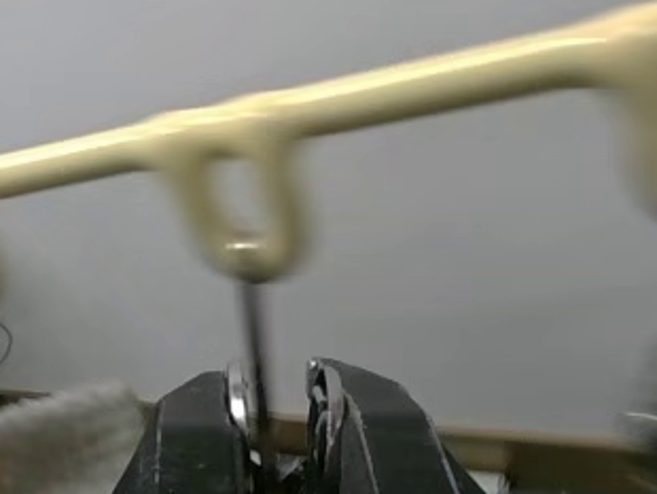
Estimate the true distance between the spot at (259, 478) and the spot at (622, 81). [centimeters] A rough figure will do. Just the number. 6
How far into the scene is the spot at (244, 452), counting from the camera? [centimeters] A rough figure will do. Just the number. 8
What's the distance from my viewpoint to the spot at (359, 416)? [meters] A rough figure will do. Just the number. 0.08
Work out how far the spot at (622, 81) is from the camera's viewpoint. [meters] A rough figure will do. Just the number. 0.09
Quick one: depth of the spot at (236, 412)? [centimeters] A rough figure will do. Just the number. 8
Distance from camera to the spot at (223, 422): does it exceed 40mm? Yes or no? yes
